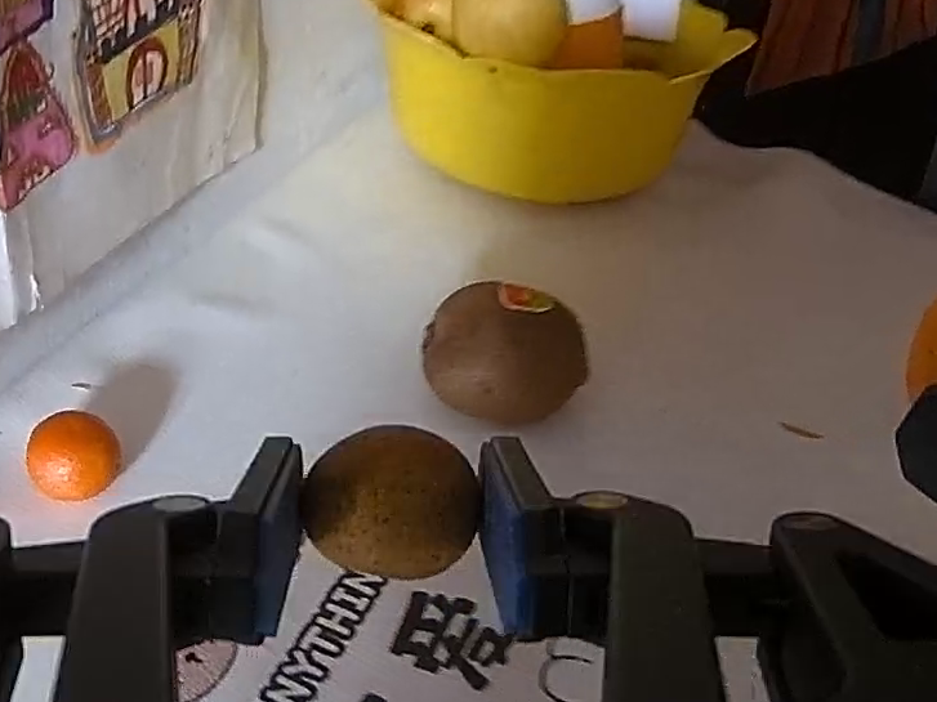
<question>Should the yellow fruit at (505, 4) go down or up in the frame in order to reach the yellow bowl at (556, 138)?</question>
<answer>down</answer>
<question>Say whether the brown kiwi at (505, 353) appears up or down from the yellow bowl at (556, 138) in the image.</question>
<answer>down</answer>
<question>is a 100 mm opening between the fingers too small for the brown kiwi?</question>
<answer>no</answer>
